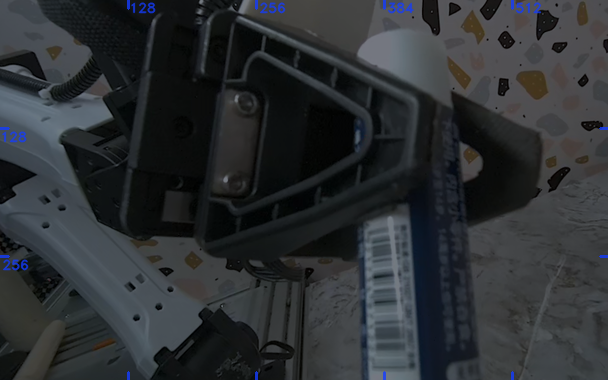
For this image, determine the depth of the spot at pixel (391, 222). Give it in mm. It's roughly 84 millimetres from the lens.
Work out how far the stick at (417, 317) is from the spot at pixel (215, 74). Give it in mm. Best guess: 88 millimetres.
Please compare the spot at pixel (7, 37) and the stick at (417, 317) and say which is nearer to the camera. Looks like the stick at (417, 317).
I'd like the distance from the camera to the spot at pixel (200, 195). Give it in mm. Somewhere near 138 millimetres.
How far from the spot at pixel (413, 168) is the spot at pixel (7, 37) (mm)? About 741 millimetres, straight-line.
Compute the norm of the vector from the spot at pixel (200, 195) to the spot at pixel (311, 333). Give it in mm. I'd say 503 millimetres.
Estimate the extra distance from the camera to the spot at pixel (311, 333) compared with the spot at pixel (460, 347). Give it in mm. I'd say 526 millimetres.
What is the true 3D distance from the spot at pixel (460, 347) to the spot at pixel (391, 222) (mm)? Straight line: 26 millimetres.
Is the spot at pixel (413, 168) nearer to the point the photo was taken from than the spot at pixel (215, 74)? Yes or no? Yes.
